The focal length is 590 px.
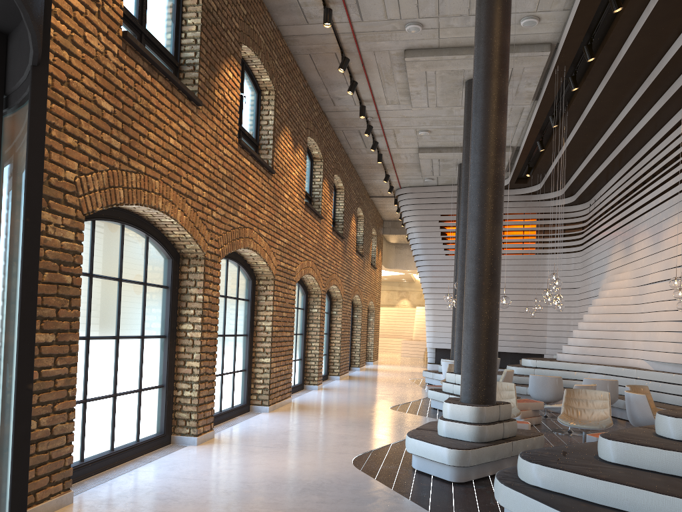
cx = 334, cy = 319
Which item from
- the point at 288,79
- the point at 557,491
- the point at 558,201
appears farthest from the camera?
the point at 558,201

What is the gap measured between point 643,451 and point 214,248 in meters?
5.07

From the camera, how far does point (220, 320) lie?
27.7 feet

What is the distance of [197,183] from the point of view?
259 inches

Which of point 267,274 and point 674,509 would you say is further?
point 267,274

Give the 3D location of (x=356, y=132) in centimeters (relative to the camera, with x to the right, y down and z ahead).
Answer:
(54, -449, 1410)

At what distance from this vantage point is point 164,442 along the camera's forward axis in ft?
22.1

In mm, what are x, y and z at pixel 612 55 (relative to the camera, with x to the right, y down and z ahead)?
(4426, -4195, 9342)

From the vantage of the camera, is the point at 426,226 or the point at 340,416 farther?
the point at 426,226

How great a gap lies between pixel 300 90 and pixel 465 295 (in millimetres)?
6351

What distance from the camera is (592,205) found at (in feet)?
54.0

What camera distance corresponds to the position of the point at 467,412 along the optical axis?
598 cm

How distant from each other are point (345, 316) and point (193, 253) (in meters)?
10.0

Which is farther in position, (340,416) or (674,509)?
(340,416)

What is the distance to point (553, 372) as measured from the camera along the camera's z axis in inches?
501

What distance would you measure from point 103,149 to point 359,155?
11.9 m

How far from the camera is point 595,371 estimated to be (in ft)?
39.6

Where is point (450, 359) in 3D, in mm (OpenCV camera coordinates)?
(3113, 1071, 15706)

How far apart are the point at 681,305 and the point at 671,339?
8.19 ft

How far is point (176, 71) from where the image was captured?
21.5 feet

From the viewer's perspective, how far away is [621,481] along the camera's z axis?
12.2 ft

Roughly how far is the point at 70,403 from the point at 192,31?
439cm

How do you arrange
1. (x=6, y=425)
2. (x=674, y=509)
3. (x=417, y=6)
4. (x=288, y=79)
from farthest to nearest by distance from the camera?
(x=288, y=79) > (x=417, y=6) > (x=674, y=509) > (x=6, y=425)
